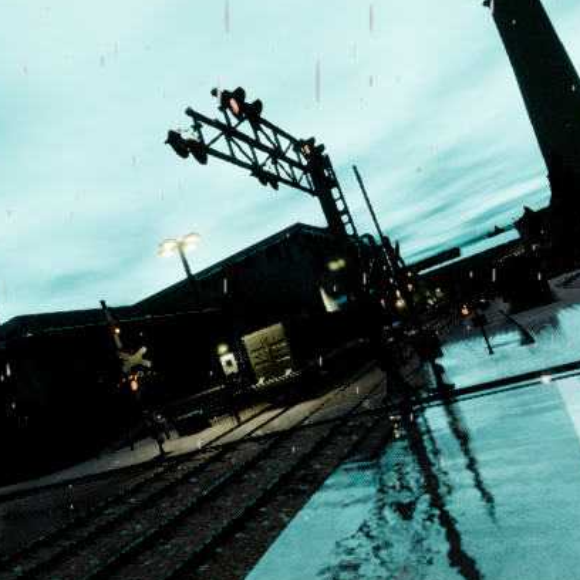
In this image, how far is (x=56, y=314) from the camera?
1218 inches

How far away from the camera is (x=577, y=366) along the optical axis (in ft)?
42.6

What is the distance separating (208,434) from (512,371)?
45.6 feet

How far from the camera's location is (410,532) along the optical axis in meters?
6.61

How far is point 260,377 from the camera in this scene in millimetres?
24171

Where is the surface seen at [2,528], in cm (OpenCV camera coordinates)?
(-1136, 941, 1592)

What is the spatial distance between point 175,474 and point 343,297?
152ft

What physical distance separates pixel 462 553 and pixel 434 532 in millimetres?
746

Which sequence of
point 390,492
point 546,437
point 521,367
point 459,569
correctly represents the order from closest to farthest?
point 459,569 < point 390,492 < point 546,437 < point 521,367

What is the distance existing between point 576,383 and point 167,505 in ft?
35.8

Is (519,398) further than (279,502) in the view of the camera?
Yes

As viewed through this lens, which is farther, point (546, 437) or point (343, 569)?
point (546, 437)

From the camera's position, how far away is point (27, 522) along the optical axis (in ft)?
50.8

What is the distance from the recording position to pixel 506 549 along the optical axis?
555 cm

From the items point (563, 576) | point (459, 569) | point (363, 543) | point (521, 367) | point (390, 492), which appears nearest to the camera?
point (563, 576)

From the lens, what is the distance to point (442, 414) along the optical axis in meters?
12.8

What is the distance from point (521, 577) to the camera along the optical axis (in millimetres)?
4953

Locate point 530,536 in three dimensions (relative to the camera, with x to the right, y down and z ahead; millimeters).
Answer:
(2865, 3016, 5694)

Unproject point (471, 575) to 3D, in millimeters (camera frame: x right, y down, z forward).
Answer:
(2019, 3260, 5218)

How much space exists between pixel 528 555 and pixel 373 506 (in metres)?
2.97

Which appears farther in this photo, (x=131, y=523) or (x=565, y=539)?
(x=131, y=523)

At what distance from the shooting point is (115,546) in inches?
382

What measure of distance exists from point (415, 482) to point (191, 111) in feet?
30.2
